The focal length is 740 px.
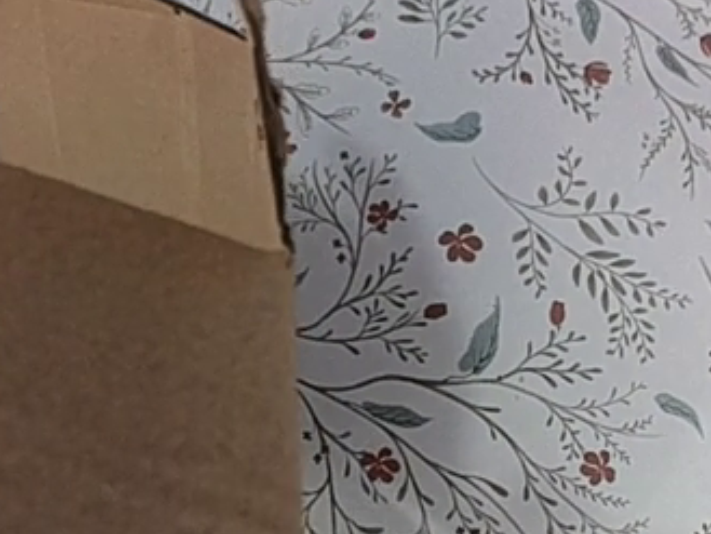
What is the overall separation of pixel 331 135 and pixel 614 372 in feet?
0.514

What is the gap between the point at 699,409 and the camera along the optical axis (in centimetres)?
26.3

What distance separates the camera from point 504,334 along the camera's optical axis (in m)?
0.289

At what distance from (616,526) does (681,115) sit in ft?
0.546

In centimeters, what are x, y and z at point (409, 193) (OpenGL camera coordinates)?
(2.3, 3.1, -31.0)

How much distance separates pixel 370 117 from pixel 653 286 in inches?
5.47

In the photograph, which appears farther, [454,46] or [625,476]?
[454,46]

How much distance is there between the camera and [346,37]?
330 mm

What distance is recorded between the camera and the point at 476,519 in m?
0.280

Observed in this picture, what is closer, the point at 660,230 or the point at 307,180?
the point at 660,230

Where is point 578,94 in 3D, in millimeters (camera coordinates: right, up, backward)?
(94, 73, -296)

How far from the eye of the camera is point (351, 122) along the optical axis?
1.057ft

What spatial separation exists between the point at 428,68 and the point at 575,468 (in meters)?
0.178

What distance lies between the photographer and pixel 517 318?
0.949 ft

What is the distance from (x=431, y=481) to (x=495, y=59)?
0.179 m

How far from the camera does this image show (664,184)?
11.03 inches

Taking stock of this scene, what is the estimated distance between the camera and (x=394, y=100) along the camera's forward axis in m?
0.318

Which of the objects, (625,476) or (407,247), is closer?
(625,476)

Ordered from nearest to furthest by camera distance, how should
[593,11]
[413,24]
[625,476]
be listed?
[625,476], [593,11], [413,24]

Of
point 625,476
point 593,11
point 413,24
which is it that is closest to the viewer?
point 625,476

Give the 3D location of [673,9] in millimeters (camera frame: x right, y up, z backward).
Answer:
(139, 113, -290)

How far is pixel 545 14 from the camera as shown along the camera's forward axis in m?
0.305

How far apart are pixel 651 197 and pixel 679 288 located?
3.8 cm
